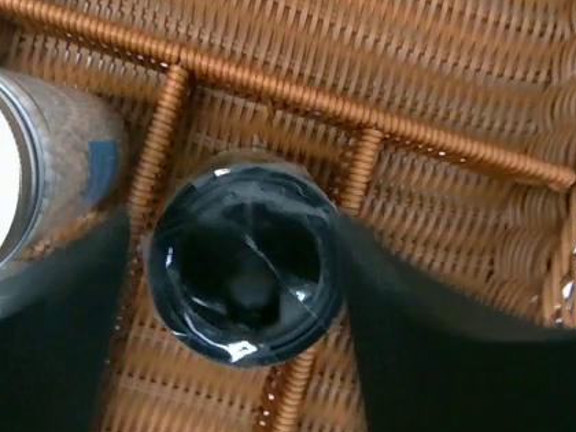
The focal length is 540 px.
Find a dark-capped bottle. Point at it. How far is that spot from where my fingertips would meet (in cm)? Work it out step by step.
Where the fingertips would meet: pixel (232, 217), depth: about 14.9 cm
Dark-capped bottle: pixel (242, 262), depth: about 15.0 cm
Ahead = object depth - fingertip depth = 15.0 - 14.9 = 0.1 cm
Right of the fingertips: about 0.3 cm
Down from the fingertips: about 1.3 cm
Distance = sqrt(ahead^2 + right^2 + down^2) = sqrt(0.1^2 + 0.3^2 + 1.3^2) = 1.3 cm
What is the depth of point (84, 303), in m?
0.105
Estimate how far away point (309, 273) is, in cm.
15.1
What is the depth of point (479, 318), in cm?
7.4
